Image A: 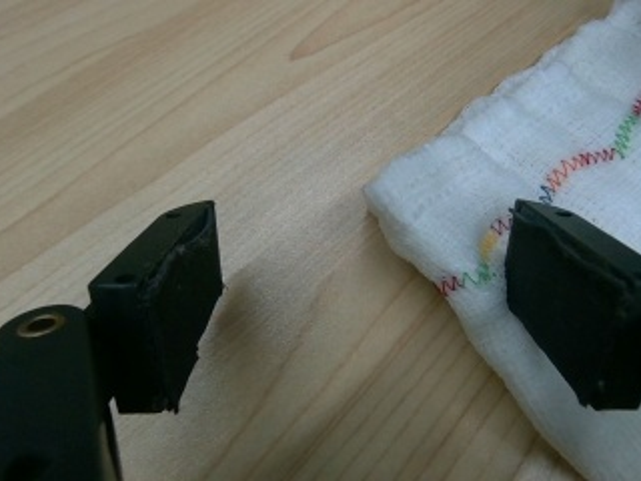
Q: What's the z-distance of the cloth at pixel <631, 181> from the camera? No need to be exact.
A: 103 mm
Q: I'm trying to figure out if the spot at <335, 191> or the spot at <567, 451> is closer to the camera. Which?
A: the spot at <567, 451>
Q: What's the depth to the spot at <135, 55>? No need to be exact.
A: 139 mm
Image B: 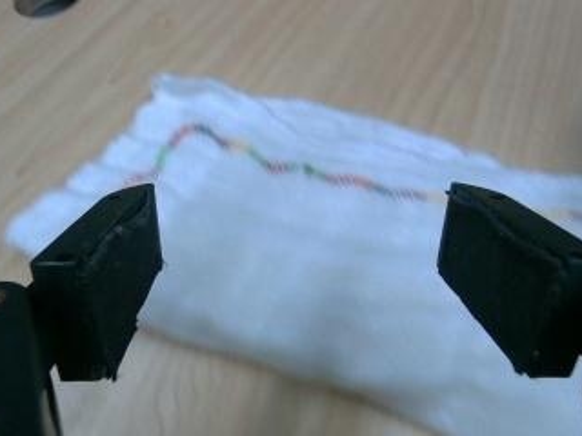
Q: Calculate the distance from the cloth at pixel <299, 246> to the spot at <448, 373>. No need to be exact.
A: 80 mm
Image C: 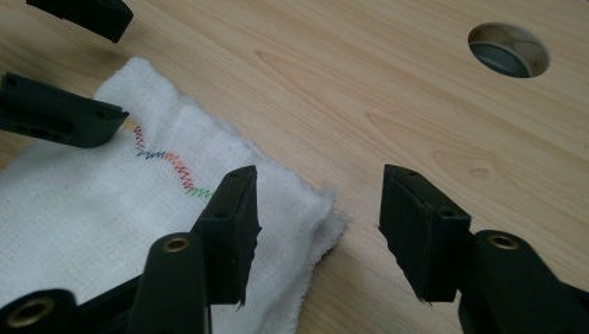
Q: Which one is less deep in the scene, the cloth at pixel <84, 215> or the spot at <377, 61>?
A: the cloth at pixel <84, 215>
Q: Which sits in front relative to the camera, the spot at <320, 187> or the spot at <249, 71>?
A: the spot at <320, 187>
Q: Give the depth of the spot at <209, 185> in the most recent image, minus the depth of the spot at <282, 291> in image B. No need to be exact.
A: -54 mm
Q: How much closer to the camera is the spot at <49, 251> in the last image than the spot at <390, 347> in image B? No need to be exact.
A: 60 mm
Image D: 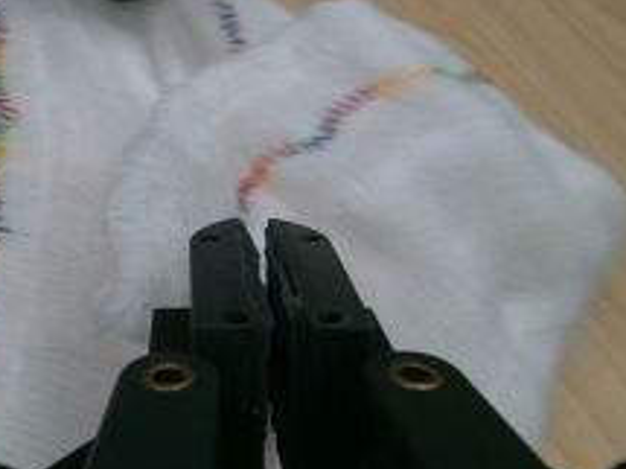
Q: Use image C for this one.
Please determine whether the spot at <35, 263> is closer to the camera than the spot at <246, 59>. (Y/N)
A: Y
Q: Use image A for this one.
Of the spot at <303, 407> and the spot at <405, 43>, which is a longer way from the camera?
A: the spot at <405, 43>
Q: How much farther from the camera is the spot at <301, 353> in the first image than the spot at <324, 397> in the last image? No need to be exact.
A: 26 mm
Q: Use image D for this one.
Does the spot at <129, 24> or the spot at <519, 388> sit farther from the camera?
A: the spot at <129, 24>
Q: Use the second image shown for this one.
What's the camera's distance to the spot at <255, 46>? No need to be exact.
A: 248 mm
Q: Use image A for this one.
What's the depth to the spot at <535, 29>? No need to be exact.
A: 144 mm
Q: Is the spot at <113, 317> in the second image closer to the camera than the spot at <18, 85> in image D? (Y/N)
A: Y
